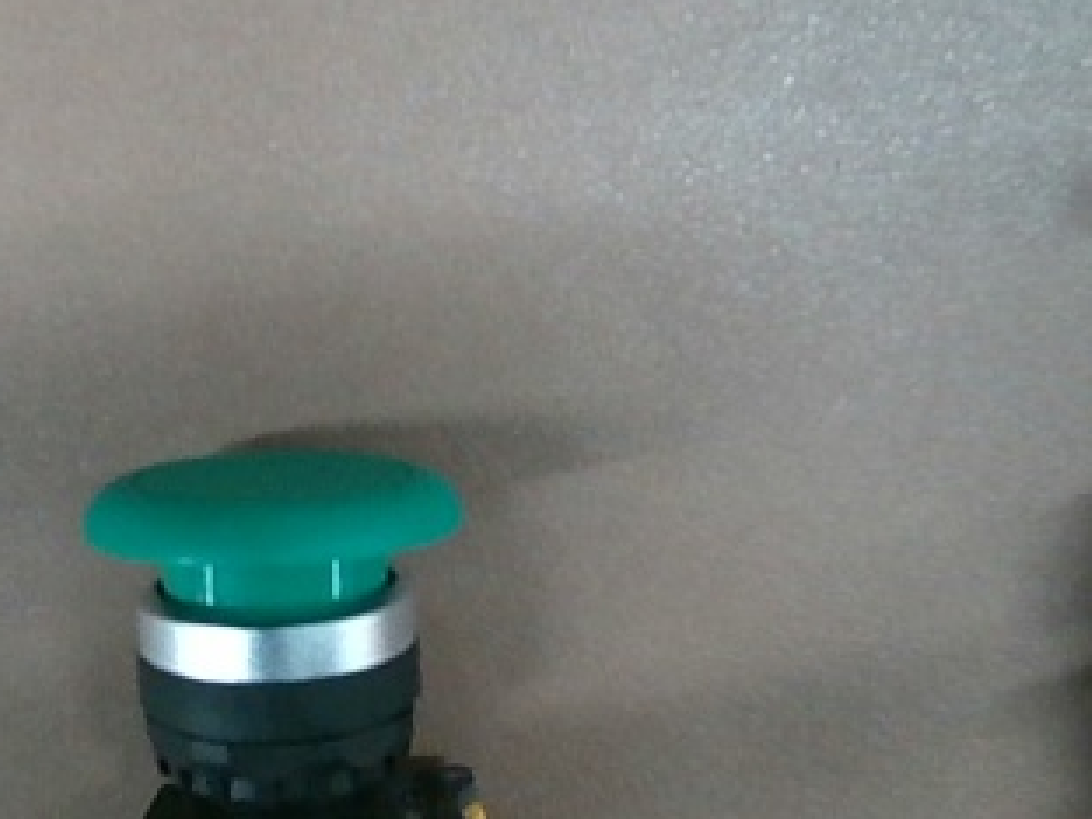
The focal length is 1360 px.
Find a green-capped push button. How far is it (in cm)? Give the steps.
Pixel: (253, 537)
Opposite edges: (97, 548), (457, 526)
Size in pixels = sqrt((457 - 97)**2 + (548 - 526)**2) = 361 px
True size ~ 3.5 cm
Distance from the camera = focal length * true size / size in pixels = 1360 * 3.5 / 361 = 13.2 cm
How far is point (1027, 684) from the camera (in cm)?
15.7
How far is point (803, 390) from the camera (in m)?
0.153
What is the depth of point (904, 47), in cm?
14.7
